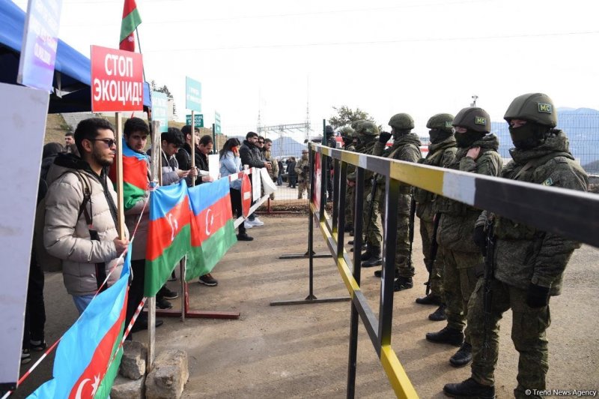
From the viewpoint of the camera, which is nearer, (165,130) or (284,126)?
(165,130)

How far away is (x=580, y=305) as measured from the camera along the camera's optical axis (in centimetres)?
490

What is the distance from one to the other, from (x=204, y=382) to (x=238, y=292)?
6.95 ft

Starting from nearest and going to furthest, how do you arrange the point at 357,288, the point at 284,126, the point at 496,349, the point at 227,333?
the point at 357,288
the point at 496,349
the point at 227,333
the point at 284,126

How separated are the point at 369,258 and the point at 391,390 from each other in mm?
3598

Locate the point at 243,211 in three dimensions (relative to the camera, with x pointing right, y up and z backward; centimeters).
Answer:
(-95, -20, -728)

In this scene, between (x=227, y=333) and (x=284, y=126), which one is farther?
(x=284, y=126)

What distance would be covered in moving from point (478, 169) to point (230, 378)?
2.71 metres

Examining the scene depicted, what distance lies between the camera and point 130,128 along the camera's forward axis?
3.87 m

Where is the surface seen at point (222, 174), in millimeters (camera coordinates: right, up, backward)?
(-1430, 467, -7945)

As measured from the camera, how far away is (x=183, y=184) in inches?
160

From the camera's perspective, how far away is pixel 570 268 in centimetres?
627

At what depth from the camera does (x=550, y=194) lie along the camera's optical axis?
76 centimetres

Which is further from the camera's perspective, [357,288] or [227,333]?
[227,333]

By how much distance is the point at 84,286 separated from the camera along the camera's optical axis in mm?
2836

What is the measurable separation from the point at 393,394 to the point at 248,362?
4.25 feet

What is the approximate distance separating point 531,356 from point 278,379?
1.92 m

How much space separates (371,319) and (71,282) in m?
2.01

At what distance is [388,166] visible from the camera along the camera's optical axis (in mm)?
1838

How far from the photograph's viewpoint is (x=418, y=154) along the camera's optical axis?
18.7ft

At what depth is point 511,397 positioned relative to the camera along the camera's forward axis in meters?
3.19

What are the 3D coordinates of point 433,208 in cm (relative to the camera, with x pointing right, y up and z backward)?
(144, -9, -457)

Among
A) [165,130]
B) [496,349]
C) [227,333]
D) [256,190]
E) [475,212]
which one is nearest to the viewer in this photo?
[496,349]
